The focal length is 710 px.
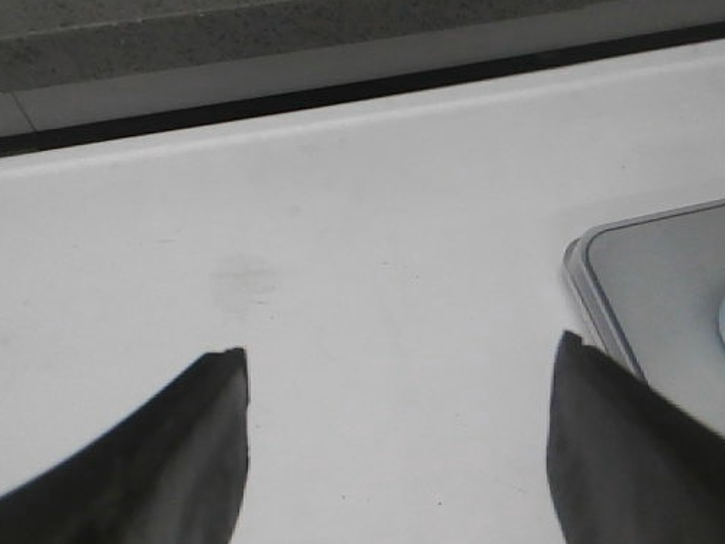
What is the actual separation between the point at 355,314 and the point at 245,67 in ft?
0.583

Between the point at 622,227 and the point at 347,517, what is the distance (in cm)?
21.4

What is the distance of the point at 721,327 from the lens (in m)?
0.353

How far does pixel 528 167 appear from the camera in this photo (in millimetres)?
465

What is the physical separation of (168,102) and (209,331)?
0.162 m

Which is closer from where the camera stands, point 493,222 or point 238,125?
point 493,222

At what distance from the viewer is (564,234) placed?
1.432 feet

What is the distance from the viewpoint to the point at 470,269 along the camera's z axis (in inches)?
16.78

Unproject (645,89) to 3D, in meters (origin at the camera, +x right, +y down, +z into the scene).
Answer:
(0.204, -0.132, 0.499)

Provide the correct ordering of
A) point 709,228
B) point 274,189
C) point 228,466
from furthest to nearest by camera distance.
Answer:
point 274,189, point 709,228, point 228,466

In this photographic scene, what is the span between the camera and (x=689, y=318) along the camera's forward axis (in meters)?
0.364

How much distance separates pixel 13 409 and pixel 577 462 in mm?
359

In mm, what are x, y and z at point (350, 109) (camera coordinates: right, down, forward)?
(-9, -115, 497)

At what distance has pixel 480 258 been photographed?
43.0cm

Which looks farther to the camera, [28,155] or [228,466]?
[28,155]

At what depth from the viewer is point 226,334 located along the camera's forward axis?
41.0 cm

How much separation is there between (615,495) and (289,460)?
11.55 inches

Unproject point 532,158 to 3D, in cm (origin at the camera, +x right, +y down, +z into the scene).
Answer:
(11.4, -7.6, 46.8)

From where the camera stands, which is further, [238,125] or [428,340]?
[238,125]

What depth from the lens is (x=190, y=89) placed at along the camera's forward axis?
18.27 inches

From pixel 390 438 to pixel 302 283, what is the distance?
4.20 inches

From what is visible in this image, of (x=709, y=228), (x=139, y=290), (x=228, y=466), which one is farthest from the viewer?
(x=139, y=290)

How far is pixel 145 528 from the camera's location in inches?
3.17
